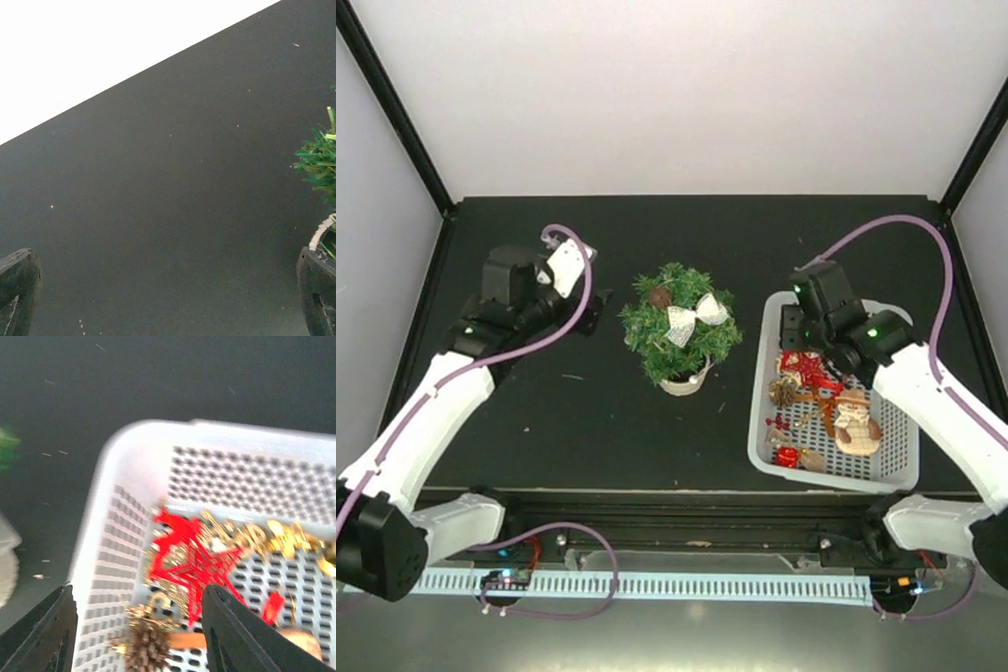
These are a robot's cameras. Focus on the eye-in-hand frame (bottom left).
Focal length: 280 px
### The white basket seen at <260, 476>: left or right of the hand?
Right

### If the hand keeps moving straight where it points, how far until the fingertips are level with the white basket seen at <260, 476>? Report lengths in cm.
14.1 cm

